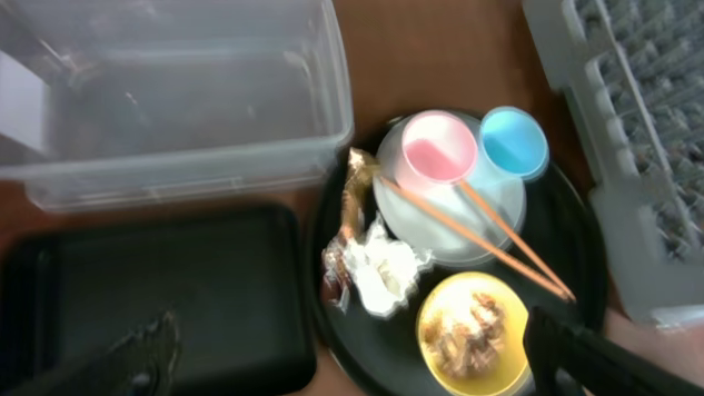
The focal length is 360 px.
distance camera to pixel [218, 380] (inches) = 13.9
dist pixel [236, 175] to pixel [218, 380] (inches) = 8.2
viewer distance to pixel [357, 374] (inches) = 14.4
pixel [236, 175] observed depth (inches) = 15.2
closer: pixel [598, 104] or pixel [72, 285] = pixel [72, 285]
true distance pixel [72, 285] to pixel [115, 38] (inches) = 10.6
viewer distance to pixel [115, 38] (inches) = 15.9
